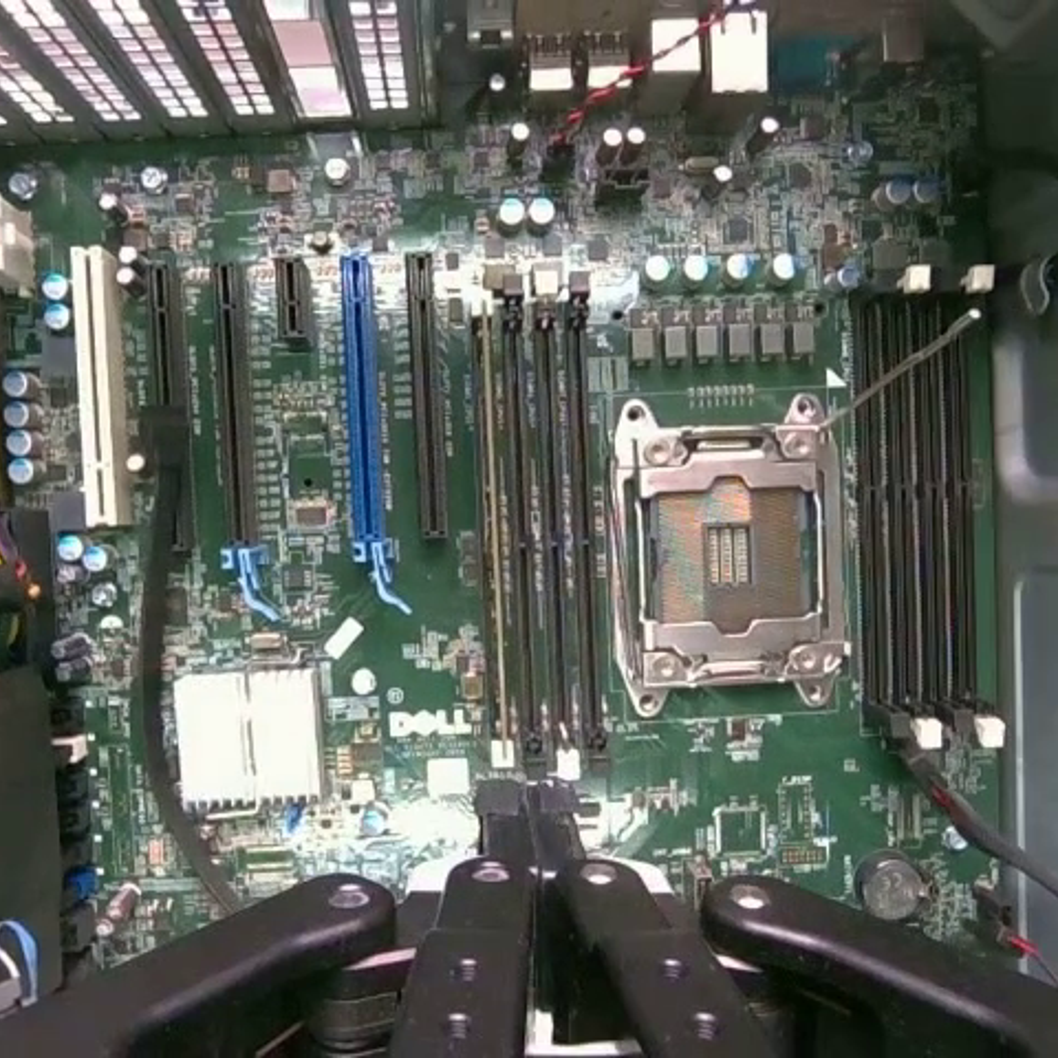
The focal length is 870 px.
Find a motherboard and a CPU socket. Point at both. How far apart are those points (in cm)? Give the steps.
Motherboard: at (538, 508), depth ≈ 28.4 cm
CPU socket: at (726, 512), depth ≈ 28.3 cm
Gap in the image plane ≈ 6.1 cm
Depth gap = 28.4 - 28.3 = 0.1 cm
Straight-line distance = √(gap in the image plane² + depth gap²) = √(6.1² + 0.1²) = 6.1 cm
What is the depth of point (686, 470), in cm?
27.9
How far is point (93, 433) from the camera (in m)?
0.27
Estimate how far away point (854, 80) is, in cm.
27.8
